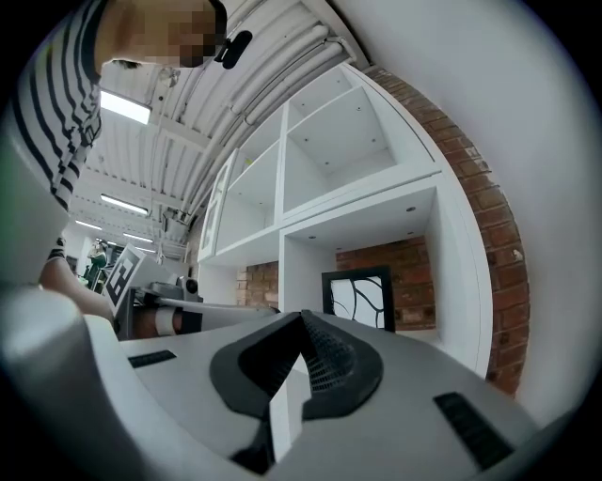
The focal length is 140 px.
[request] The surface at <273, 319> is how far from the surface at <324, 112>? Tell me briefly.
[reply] My estimate is 0.474 m.
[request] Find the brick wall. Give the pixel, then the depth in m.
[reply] <414, 273>, 0.348 m
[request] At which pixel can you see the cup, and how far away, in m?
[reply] I can't find the cup in this picture.
